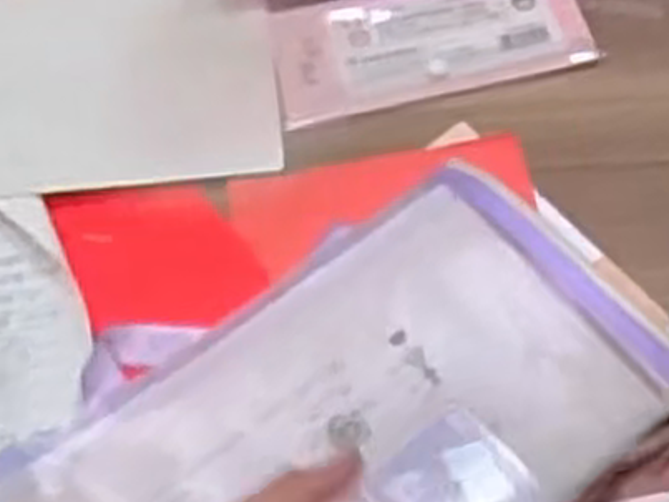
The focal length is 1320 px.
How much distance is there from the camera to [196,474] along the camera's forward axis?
0.52m

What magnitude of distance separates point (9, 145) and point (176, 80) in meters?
0.09

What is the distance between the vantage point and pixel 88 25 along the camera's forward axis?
0.72m

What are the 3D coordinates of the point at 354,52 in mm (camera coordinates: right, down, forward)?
(10, -105, 699)

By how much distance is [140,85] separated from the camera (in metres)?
0.70

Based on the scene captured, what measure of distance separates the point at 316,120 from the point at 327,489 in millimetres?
320

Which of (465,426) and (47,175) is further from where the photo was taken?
(47,175)

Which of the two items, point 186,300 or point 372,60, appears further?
point 372,60

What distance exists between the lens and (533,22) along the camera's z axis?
703 millimetres

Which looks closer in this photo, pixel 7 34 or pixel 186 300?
pixel 186 300

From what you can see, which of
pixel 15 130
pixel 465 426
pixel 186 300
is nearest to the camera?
pixel 465 426

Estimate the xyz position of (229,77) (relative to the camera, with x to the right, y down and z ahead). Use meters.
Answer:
(-0.054, -0.091, 0.696)

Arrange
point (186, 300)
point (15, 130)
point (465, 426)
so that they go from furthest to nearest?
point (15, 130), point (186, 300), point (465, 426)

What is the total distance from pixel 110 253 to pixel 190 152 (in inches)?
2.70

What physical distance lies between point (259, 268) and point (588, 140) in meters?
0.18

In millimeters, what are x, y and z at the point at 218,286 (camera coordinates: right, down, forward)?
(-54, 16, 627)

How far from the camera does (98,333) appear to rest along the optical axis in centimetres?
61.5

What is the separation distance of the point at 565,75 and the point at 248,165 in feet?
0.56

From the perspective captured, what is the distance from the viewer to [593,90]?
67.6cm

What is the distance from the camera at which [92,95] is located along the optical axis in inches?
27.64

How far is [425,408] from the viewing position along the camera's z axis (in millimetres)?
520

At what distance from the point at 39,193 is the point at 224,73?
0.11 m

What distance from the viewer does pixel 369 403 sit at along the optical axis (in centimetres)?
52.7
